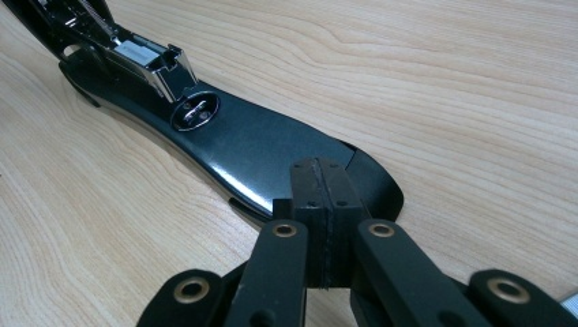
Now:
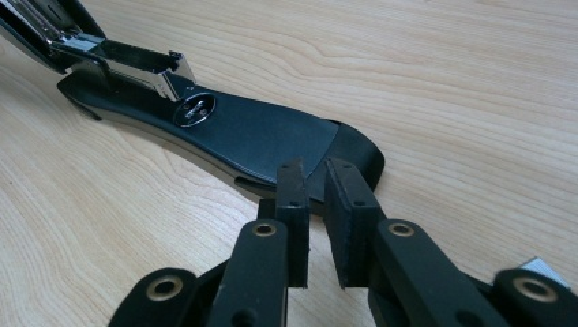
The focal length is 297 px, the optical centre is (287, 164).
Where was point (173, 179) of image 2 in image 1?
[175, 175]
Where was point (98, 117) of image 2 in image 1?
[97, 104]
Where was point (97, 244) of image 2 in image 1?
[91, 246]
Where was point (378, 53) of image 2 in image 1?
[400, 40]
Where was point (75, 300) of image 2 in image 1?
[65, 309]
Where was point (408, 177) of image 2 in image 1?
[438, 179]
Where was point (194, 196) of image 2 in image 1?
[197, 195]
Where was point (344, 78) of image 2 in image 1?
[363, 66]
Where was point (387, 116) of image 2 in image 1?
[413, 109]
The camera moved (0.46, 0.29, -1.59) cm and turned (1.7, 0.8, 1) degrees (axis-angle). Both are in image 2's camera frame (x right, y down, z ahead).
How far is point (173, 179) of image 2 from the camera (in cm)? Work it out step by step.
Same point in image 1: (175, 175)
Lens distortion: small
Without the rotation = (175, 175) rotated by (-1.7, -0.8, -1) degrees = (170, 186)
Shift in y = 186 − 179 = 7 px, too small to triangulate
Estimated depth ≈ 16.6 cm
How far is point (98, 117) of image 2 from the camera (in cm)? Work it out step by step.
Same point in image 1: (97, 104)
Lens distortion: small
Without the rotation = (97, 104) rotated by (-1.7, -0.8, -1) degrees = (91, 116)
Shift in x = 91 − 98 = -7 px, too small to triangulate
Estimated depth ≈ 20.8 cm
